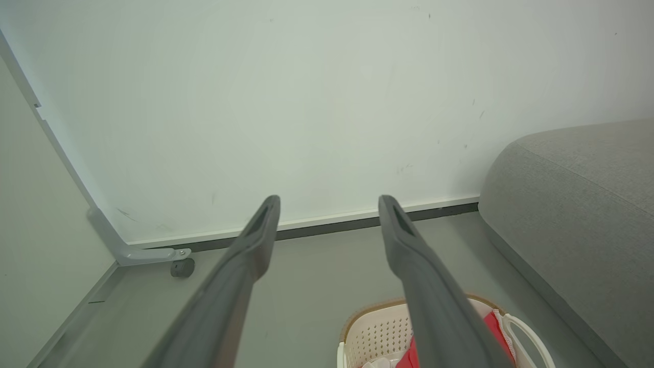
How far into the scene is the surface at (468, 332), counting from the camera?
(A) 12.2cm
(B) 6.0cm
B
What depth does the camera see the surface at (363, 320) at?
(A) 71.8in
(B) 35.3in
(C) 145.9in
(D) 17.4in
D
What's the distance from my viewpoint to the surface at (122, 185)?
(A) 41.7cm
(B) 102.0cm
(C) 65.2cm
C
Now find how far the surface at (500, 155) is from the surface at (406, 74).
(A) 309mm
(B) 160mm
A
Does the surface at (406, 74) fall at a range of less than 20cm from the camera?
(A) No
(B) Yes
A
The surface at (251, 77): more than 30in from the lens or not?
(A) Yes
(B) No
B
